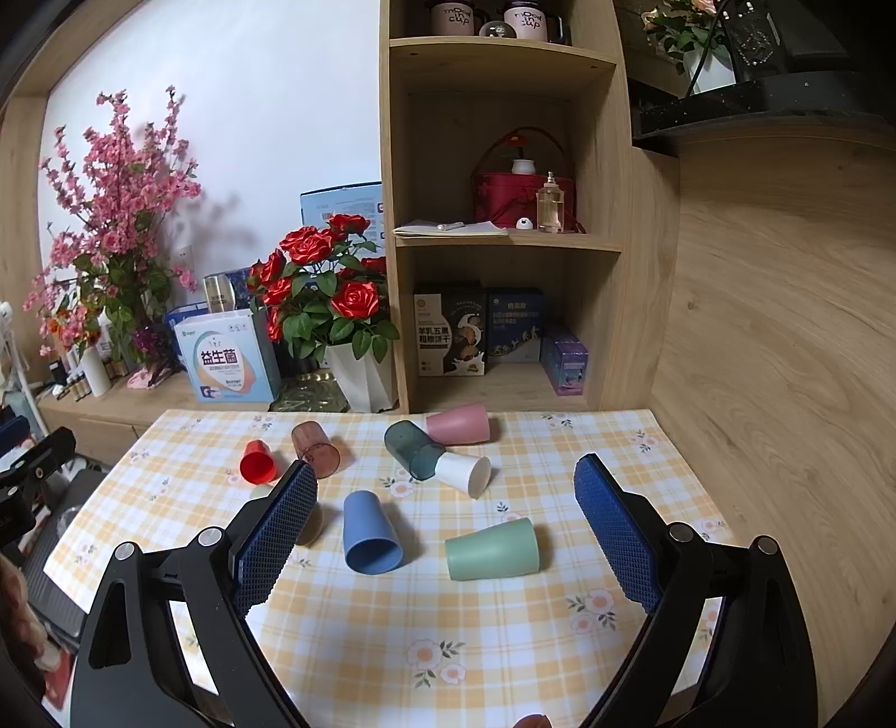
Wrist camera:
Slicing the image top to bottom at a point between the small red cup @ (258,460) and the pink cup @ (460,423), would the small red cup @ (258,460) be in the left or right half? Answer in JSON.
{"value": "left"}
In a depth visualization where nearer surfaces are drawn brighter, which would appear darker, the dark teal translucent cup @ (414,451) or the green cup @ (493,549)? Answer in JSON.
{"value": "the dark teal translucent cup"}
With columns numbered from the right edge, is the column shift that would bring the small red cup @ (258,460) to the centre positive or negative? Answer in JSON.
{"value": "negative"}
